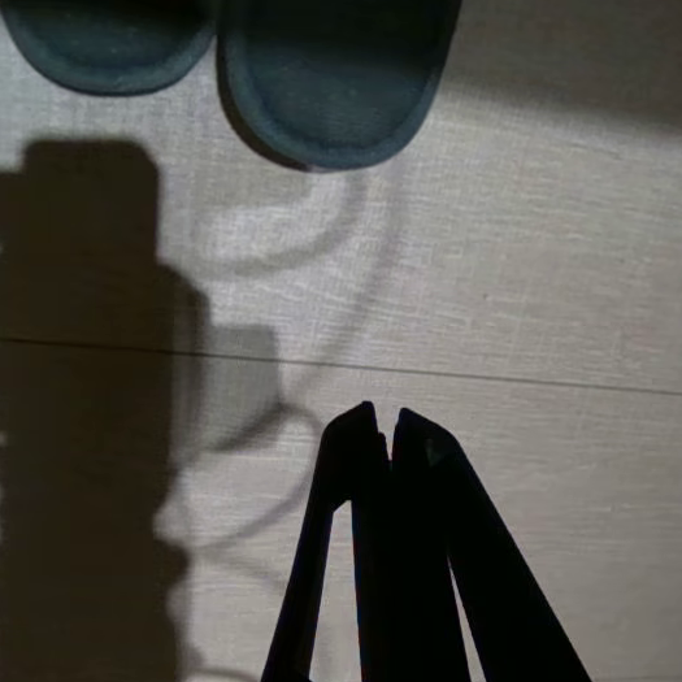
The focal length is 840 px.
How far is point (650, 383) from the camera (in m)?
0.43
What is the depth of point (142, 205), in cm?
33.3
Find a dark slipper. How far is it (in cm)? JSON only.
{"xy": [334, 56], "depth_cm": 29.3}
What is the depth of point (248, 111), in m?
0.29
